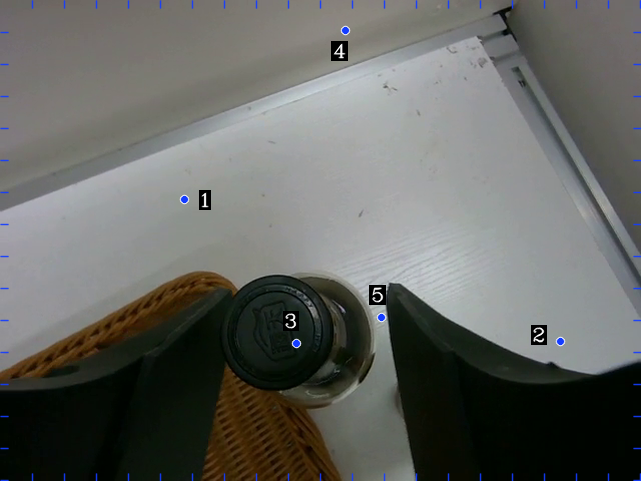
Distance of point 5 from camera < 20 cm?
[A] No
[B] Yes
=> A
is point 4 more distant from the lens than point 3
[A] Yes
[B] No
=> A
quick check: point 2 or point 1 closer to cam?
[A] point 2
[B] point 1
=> A
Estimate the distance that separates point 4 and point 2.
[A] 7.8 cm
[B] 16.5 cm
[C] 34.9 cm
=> C
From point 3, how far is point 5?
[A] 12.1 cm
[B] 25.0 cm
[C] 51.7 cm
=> B
